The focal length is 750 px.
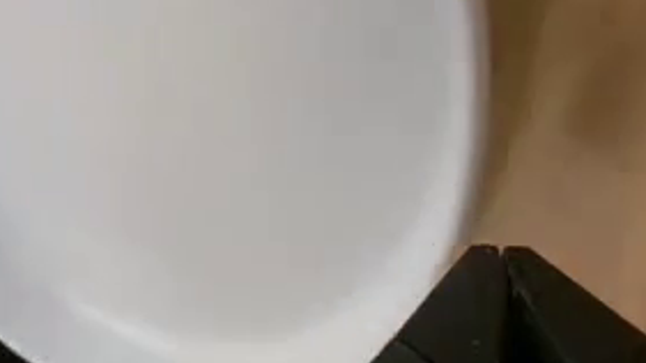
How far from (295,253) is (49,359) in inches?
3.18

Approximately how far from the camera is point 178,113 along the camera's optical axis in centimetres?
16.3

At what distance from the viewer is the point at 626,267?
12.9 cm

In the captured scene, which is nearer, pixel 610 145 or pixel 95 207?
pixel 610 145

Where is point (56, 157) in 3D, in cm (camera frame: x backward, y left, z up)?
(-19.0, 6.3, 0.6)

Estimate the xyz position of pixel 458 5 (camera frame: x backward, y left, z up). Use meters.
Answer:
(-0.118, -0.022, 0.029)

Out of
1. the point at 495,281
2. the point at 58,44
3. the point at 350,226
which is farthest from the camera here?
the point at 58,44

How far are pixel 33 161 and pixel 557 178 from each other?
0.426 ft

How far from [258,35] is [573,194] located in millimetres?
66

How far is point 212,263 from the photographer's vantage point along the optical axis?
0.175m

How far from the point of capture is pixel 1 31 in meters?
0.183

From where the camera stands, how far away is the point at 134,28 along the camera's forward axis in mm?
160

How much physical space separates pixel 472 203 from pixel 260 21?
5.3 centimetres

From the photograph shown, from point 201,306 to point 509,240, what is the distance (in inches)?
3.11

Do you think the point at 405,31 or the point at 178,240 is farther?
the point at 178,240

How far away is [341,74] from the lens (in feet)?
0.451

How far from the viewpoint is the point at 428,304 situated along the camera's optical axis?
0.271 ft

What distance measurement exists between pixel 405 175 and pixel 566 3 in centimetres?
4.3

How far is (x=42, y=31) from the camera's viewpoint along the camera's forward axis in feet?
0.575

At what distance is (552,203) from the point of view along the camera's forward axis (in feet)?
0.432

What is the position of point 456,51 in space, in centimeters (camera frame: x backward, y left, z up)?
(-12.2, -2.2, 2.2)

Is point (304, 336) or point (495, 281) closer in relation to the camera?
point (495, 281)

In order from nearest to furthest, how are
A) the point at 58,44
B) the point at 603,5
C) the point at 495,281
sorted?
the point at 495,281
the point at 603,5
the point at 58,44
